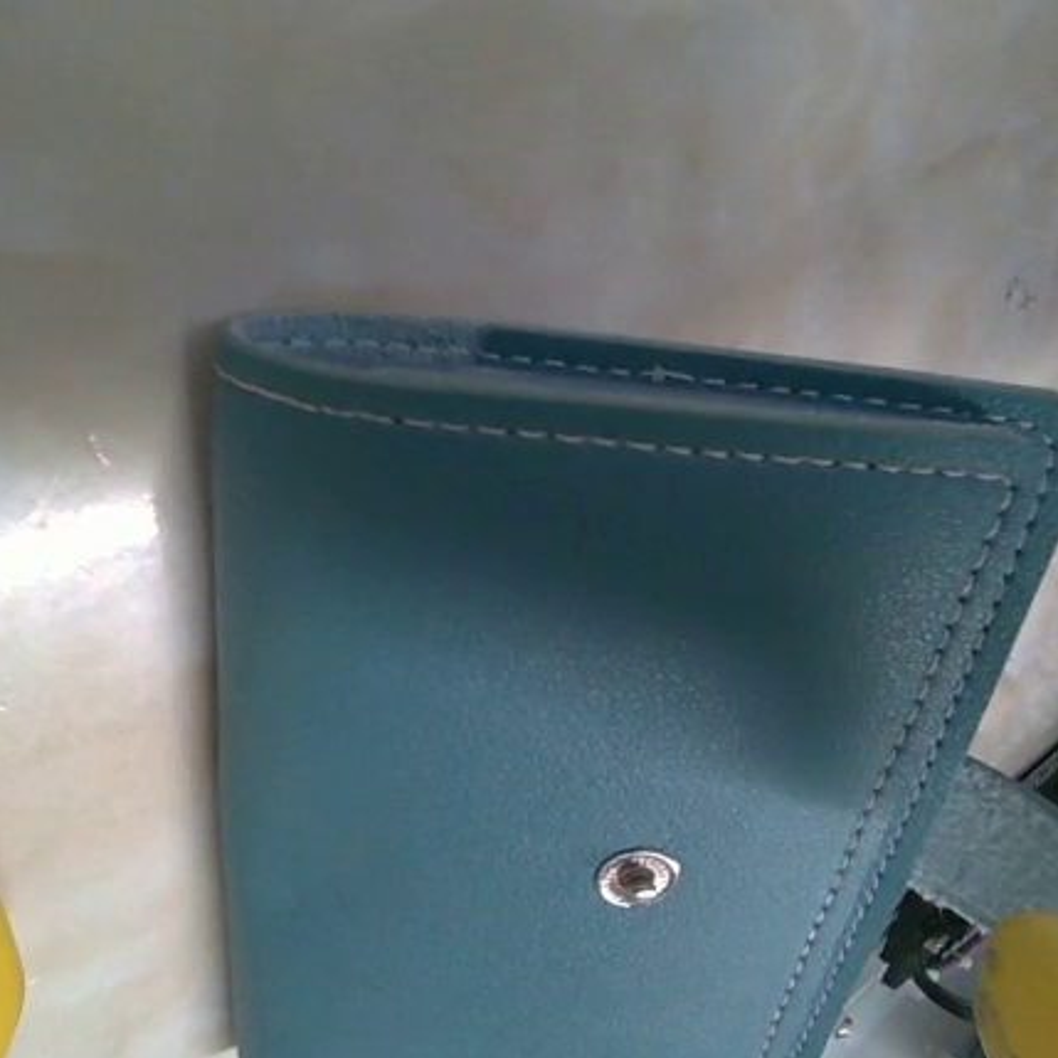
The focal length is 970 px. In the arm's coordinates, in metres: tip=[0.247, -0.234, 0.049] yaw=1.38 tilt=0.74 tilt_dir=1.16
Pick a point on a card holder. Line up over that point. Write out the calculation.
Card holder: at (583, 741)
Spot straight below the gripper: (398, 855)
Error right in the picture ≈ 0.016 m
Error up in the picture ≈ 0.014 m
Picture right, in the arm's axes = (cos(yaw), sin(yaw)) = (cos(1.38), sin(1.38)) = (0.190, 0.982)
Picture up, in the arm's axes = (-sin(yaw), cos(yaw)) = (-0.982, 0.190)
Move = error right * picture right + error up * picture up = 0.016 * (0.190, 0.982) + 0.014 * (-0.982, 0.190) = (-0.011, 0.018) m
Target = tip + move = (0.247, -0.234) + (-0.011, 0.018) = (0.236, -0.216) m
Length of the move = sqrt((-0.011)^2 + 0.018^2) = 0.021 m
Lined up already (within 0.02 m)? 0.021 >= 0.02, so no
